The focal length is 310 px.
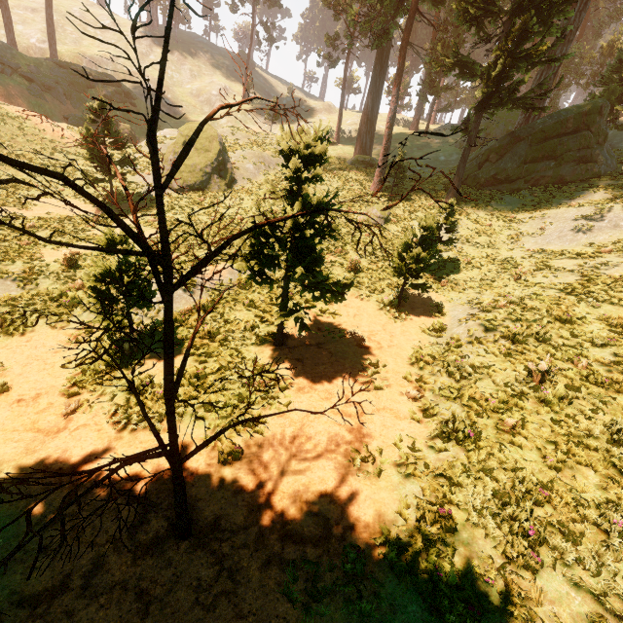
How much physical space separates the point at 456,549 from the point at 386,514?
1.14 meters

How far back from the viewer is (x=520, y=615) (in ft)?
13.3

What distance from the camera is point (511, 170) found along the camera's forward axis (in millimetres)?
24531

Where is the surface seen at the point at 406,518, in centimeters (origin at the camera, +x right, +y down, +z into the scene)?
(162, 354, 533)

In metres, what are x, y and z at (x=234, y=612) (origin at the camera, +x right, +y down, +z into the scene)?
(-1.06, 4.12, 4.26)

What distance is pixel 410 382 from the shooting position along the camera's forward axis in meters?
8.80

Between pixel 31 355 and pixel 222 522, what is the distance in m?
7.92

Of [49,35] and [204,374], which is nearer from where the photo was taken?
[204,374]

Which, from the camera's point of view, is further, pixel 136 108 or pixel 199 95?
pixel 199 95

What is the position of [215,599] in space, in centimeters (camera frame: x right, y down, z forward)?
(-135, 405, 438)

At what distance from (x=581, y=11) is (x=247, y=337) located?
106ft

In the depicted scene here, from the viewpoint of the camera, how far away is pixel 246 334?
10453 mm

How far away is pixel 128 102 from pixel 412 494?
54.7 m

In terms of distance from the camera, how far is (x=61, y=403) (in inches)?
294

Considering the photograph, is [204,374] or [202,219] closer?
[204,374]

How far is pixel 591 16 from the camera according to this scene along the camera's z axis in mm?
57875

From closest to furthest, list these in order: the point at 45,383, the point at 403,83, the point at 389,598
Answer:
the point at 389,598, the point at 45,383, the point at 403,83

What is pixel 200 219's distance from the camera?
757 inches

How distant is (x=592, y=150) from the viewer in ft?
76.2

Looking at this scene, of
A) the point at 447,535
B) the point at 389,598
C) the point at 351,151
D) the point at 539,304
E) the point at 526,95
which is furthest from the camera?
the point at 351,151

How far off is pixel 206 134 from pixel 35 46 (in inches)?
1808

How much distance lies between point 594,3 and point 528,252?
5758 cm

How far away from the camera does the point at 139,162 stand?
1070 inches
